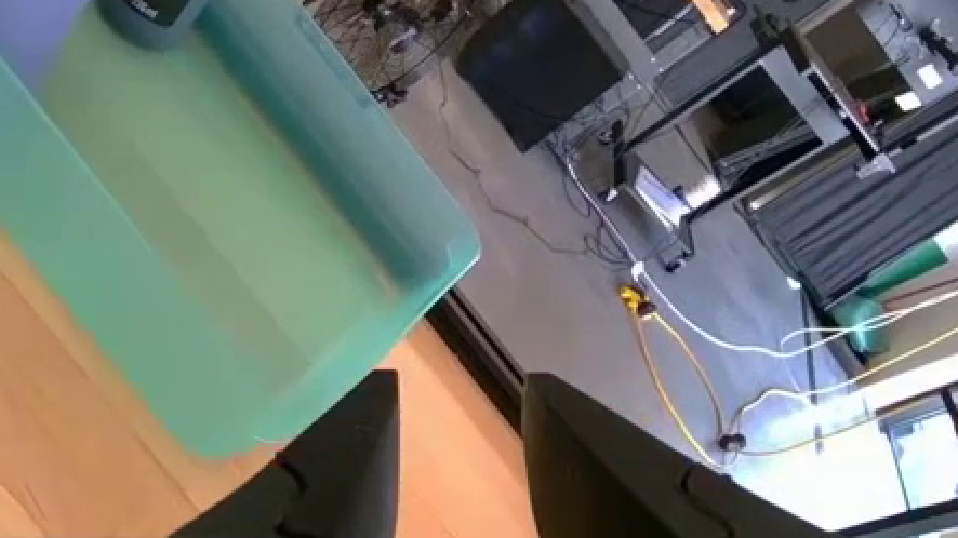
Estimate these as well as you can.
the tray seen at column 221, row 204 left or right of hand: left
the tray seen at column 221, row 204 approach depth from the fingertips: 10 inches
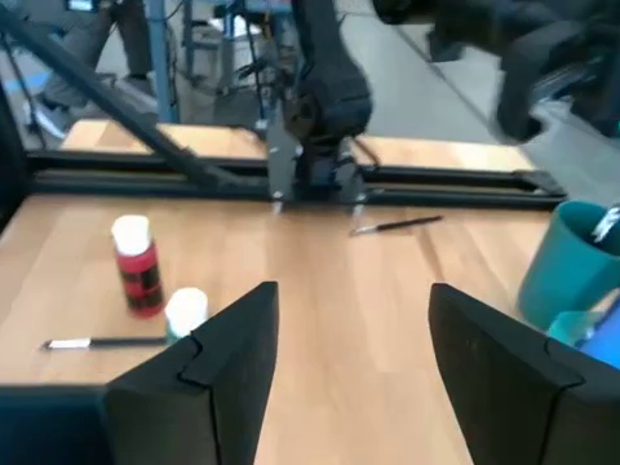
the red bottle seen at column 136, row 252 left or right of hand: left
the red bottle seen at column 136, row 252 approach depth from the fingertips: 9 inches
